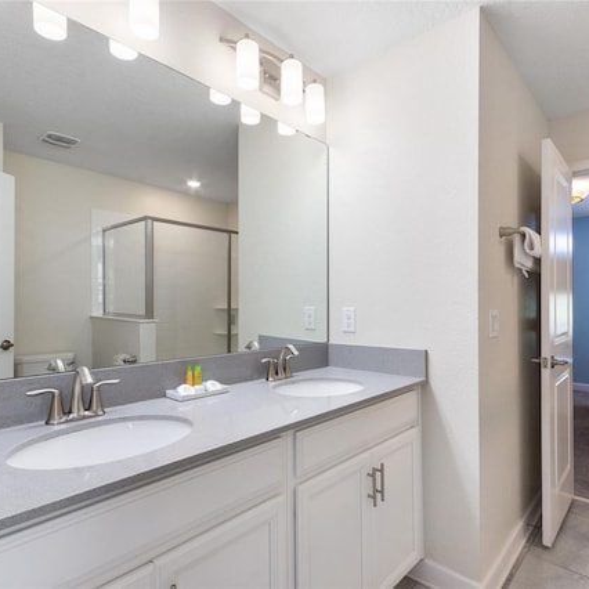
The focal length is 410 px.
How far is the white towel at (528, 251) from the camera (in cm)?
185.9
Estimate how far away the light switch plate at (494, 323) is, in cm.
168.9
